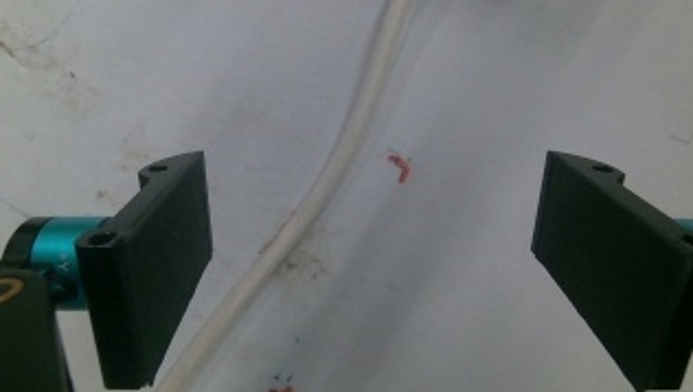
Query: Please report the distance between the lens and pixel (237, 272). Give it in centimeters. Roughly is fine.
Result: 19
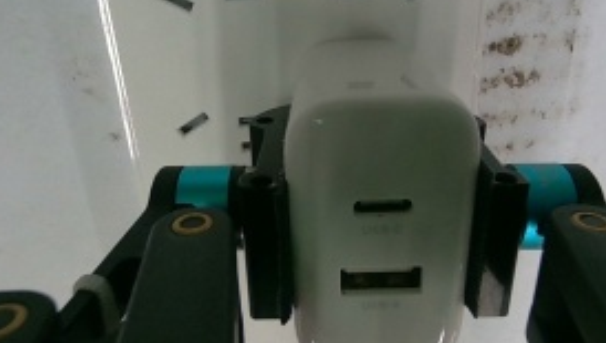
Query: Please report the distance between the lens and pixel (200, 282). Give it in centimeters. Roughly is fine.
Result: 6
